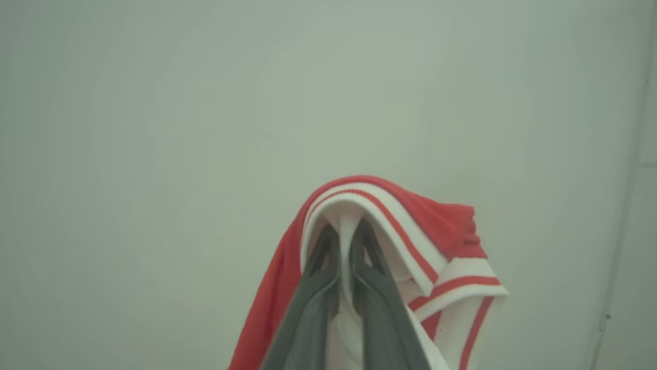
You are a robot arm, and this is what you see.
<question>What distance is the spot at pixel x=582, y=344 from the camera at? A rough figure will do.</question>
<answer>around 79 centimetres</answer>
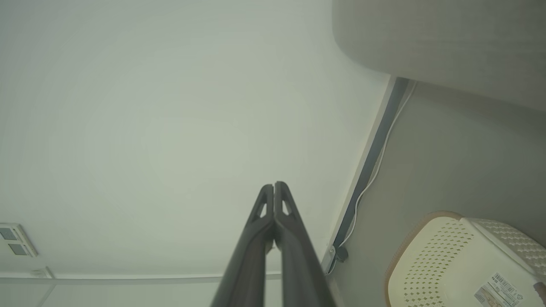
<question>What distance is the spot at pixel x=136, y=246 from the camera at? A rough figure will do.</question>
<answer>around 80 centimetres</answer>
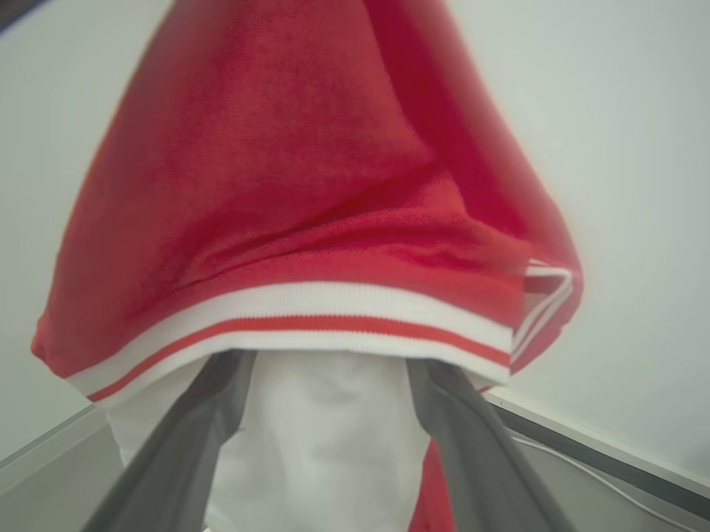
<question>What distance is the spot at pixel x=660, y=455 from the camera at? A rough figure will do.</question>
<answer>around 54 centimetres</answer>
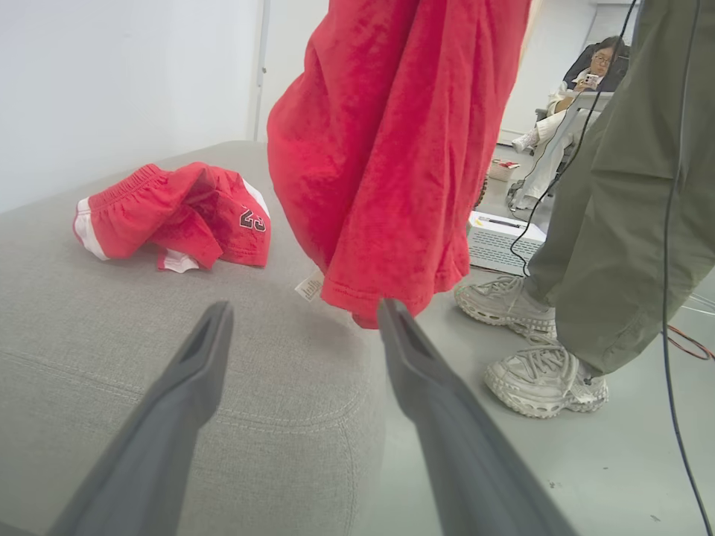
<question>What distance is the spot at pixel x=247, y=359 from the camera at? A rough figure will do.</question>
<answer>around 30 centimetres</answer>
